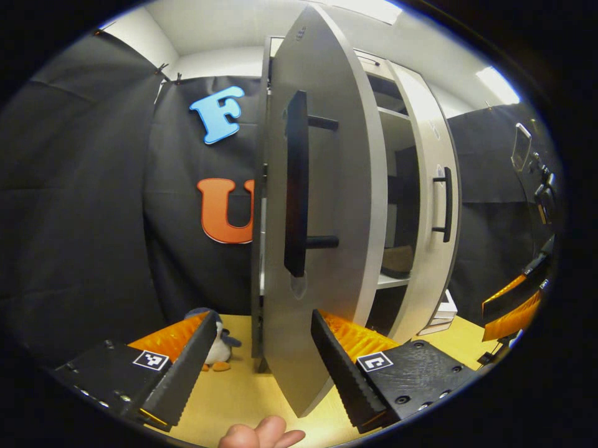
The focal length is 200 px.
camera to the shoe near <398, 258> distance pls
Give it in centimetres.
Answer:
About 41.6 centimetres.
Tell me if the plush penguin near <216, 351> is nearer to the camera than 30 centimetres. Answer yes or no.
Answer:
No.
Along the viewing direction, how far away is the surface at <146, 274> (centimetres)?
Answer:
About 58.6 centimetres.
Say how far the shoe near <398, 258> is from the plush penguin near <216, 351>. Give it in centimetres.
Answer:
About 51.6 centimetres.
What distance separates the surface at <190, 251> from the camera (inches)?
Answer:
About 27.8 inches.
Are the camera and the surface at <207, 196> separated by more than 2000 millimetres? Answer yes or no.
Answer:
No.
